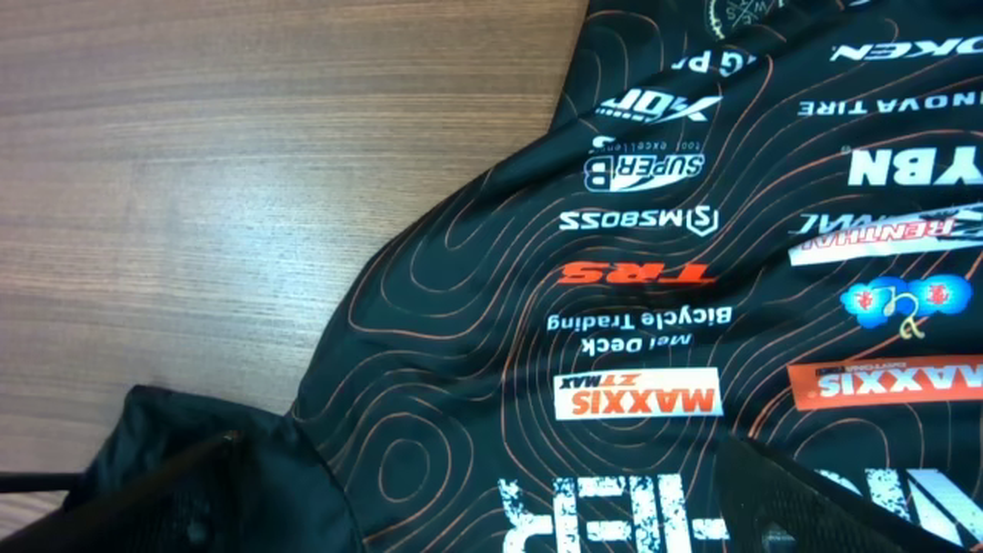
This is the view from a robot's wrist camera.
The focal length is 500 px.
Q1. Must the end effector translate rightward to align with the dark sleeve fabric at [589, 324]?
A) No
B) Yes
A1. B)

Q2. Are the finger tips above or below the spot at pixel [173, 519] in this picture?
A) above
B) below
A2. A)

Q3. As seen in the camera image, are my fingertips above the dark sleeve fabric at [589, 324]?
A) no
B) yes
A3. A)

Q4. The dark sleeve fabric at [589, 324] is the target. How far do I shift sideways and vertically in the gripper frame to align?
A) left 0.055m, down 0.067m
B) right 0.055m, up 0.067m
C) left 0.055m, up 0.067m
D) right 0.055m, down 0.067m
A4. D)

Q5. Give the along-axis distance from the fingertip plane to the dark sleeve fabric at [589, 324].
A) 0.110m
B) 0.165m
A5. B)

